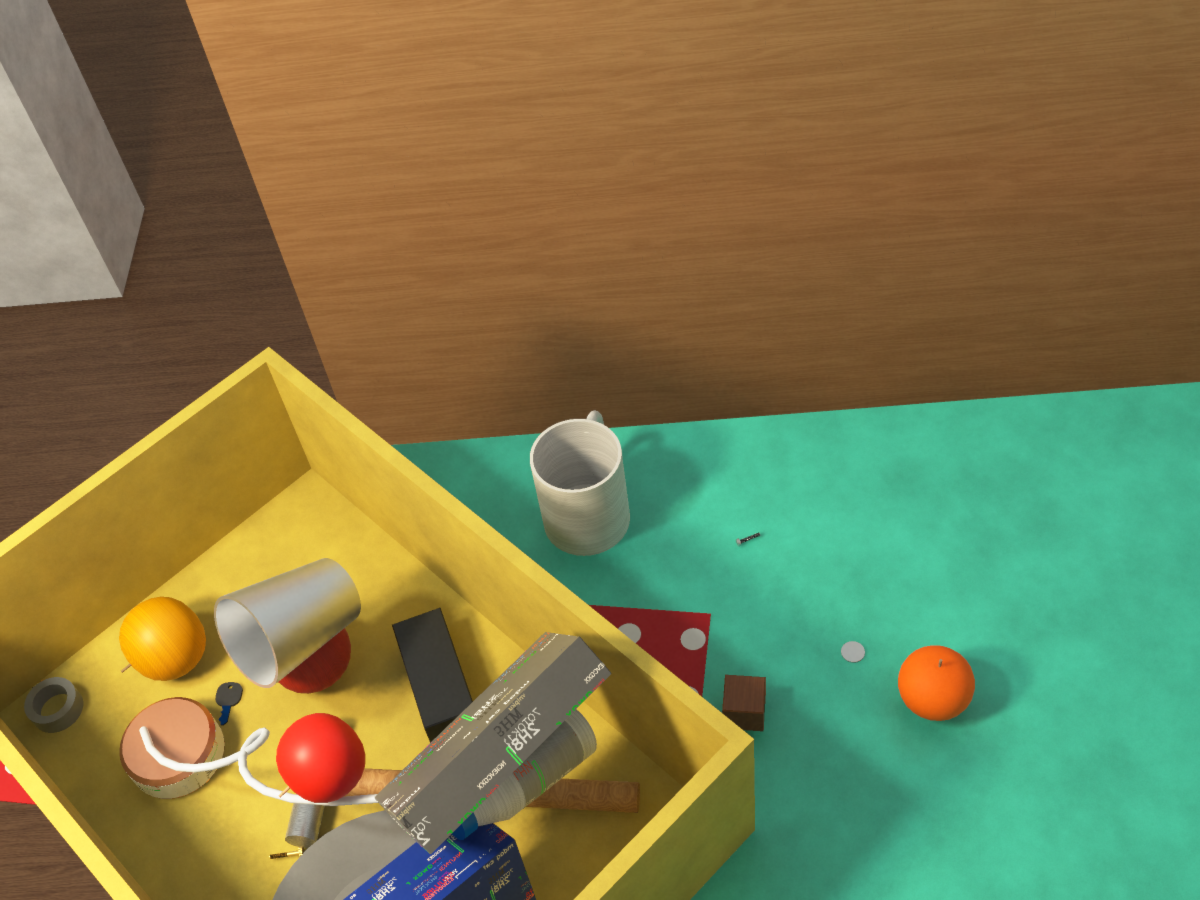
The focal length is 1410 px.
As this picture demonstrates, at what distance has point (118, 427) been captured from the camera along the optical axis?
7.820ft

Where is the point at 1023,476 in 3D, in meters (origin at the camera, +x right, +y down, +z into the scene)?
(0.410, 0.026, 1.366)

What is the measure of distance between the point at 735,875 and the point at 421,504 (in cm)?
41.1

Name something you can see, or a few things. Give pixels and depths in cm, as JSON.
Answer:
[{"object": "cup", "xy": [285, 618], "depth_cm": 115.2}, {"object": "block", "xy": [432, 670], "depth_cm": 124.8}]

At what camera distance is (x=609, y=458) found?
1351 mm

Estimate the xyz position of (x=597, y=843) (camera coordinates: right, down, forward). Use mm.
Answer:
(-2, 328, 1176)

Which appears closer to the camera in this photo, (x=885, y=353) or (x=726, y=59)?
(x=726, y=59)

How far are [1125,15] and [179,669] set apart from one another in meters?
1.150

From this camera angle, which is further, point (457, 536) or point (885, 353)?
point (885, 353)

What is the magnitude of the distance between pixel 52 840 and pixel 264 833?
34.92 inches

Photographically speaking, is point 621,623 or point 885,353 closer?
point 621,623

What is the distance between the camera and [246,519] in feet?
4.644

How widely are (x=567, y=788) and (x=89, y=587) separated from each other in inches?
19.20

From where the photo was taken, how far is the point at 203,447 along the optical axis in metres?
1.316

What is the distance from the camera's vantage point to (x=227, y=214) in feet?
8.815

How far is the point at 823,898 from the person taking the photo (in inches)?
44.69

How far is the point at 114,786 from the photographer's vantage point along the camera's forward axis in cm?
124.9

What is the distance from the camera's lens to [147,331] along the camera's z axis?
8.254 ft
